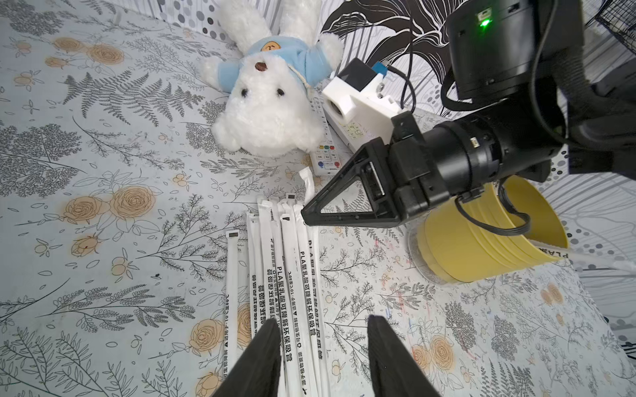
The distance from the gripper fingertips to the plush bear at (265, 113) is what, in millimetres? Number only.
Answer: 249
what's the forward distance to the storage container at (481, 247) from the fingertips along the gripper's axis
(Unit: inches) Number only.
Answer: 6.0
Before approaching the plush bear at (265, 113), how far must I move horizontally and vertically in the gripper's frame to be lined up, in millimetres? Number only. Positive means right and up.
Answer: (-70, 52)
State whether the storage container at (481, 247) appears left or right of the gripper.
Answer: right
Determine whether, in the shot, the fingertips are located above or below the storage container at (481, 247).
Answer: below
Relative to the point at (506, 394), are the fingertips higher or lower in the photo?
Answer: higher
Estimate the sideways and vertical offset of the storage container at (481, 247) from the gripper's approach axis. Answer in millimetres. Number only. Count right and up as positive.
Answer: (191, -81)
